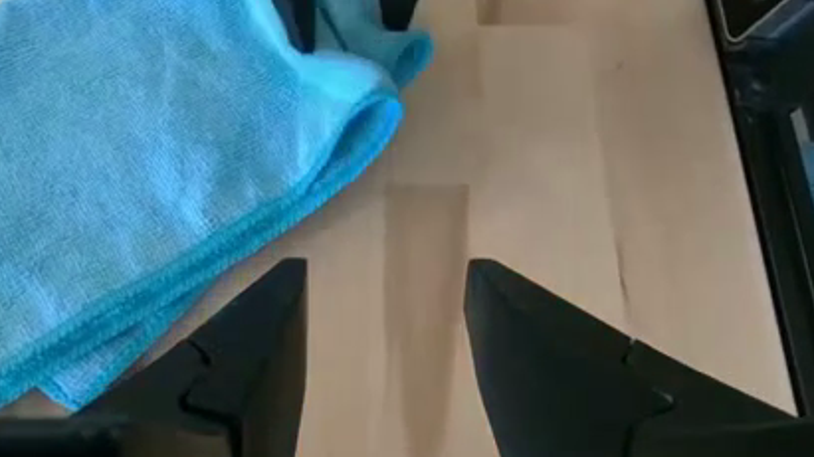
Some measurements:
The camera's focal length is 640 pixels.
Input: How far in front of the tool tip does the blue towel @ (x=72, y=157) sit along the tool axis, ignoring sideways offset?
(A) 3.8 cm (B) 13.2 cm (C) 24.5 cm (D) 7.1 cm
Output: (B) 13.2 cm
Input: lateral offset of the blue towel @ (x=72, y=157) from the end effector's fingertips.
(A) 11.1 cm left (B) 11.1 cm right
Output: (A) 11.1 cm left
